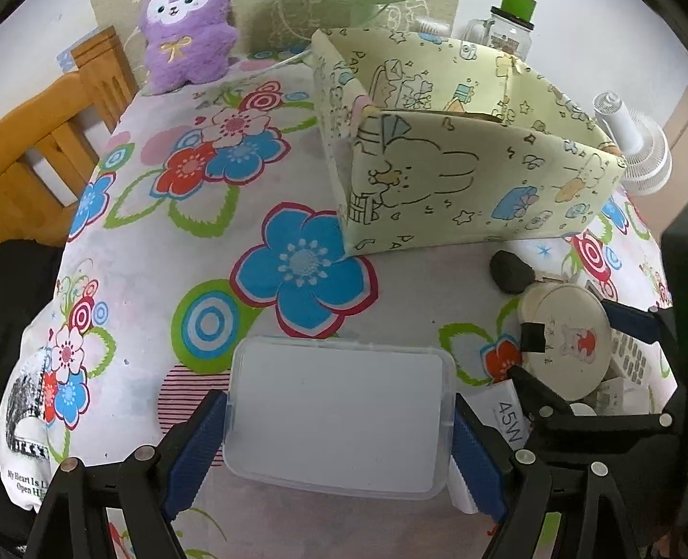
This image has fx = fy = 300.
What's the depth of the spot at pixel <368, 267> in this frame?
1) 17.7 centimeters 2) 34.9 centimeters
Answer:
1
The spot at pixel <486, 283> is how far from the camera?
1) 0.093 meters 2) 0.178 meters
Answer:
2
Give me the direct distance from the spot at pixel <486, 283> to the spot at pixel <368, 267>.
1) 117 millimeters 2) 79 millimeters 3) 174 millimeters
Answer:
2
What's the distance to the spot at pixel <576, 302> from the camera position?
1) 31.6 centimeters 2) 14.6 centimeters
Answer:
2
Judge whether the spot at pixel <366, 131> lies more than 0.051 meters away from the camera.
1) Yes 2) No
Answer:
1
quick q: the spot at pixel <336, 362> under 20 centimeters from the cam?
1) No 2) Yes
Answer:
2
